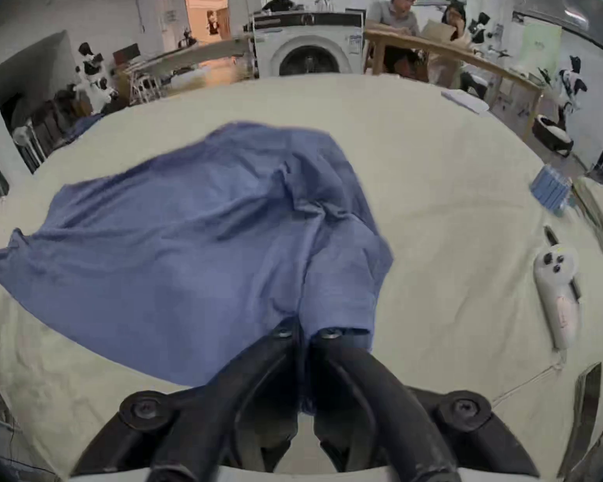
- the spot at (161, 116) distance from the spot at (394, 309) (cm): 75.0
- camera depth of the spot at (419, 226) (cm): 22.9
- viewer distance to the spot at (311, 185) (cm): 20.2
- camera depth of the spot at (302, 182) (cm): 20.7
